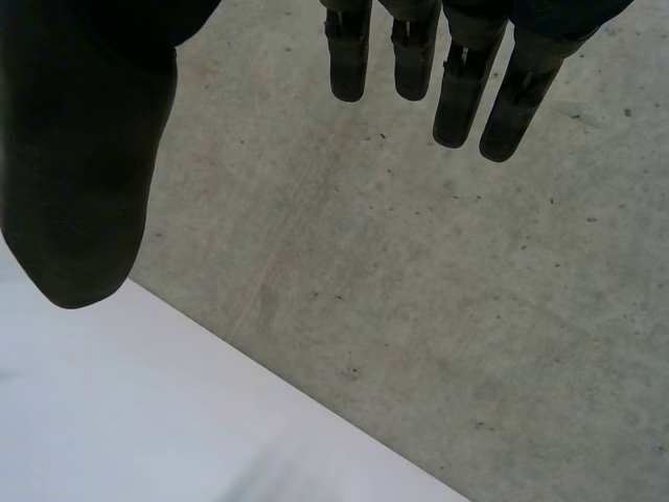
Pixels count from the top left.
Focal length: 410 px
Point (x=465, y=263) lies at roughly 61.3cm from the camera.
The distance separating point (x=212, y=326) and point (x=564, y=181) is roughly 60.0cm.
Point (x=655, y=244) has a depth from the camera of 55.3cm.
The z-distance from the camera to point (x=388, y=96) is 63.8cm.
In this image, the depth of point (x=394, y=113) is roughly 63.6cm.
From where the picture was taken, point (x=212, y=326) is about 71.6cm away.
